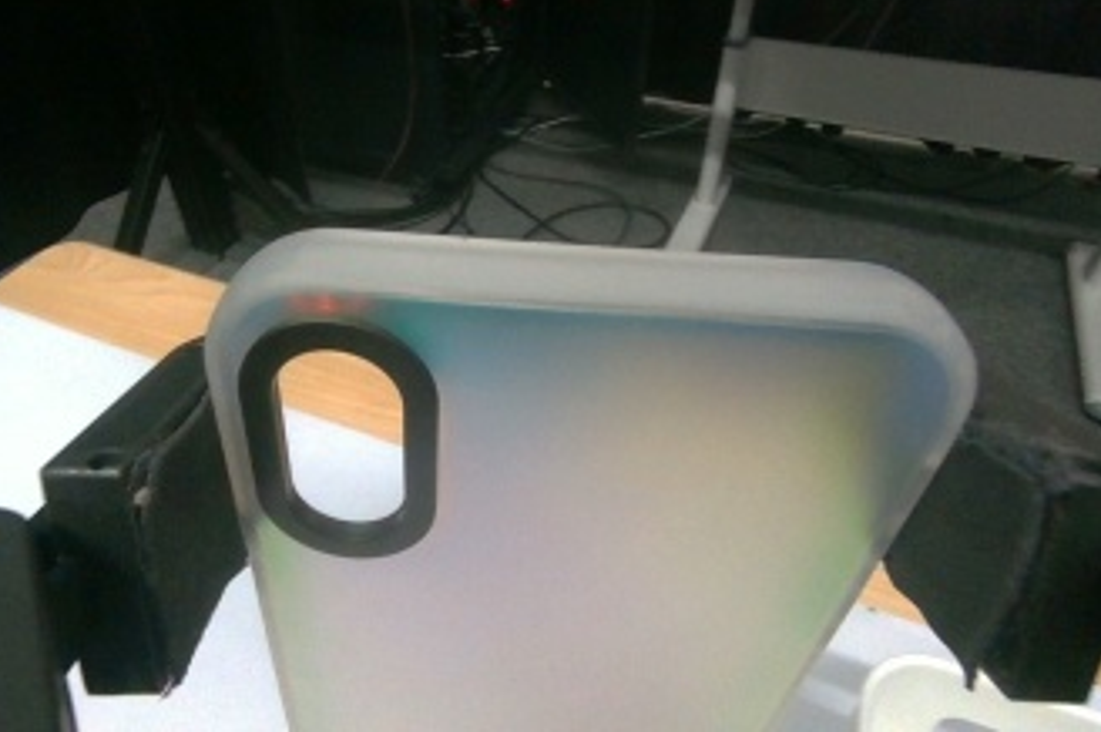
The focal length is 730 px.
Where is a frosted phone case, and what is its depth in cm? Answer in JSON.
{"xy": [605, 515], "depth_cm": 7.5}
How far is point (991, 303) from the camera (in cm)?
141.1
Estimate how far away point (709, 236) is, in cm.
160.2
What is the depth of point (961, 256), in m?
1.520
